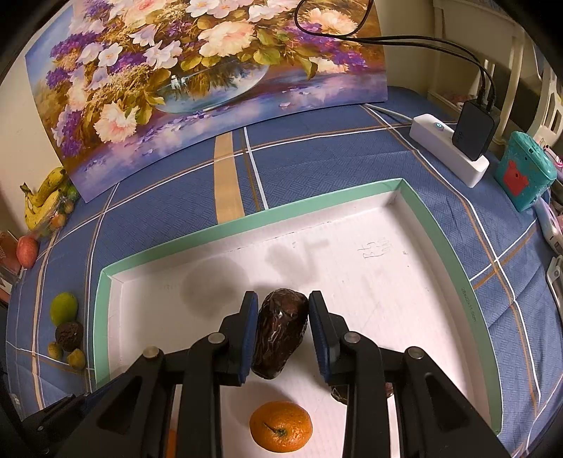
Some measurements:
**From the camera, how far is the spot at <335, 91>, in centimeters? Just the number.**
26.6

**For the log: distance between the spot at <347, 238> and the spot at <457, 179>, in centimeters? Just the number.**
17.4

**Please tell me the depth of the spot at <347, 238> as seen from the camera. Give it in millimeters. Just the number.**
166

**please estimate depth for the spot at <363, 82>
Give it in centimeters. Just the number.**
25.6

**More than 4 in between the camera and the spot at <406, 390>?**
No.

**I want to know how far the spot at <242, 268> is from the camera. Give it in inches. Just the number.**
6.6

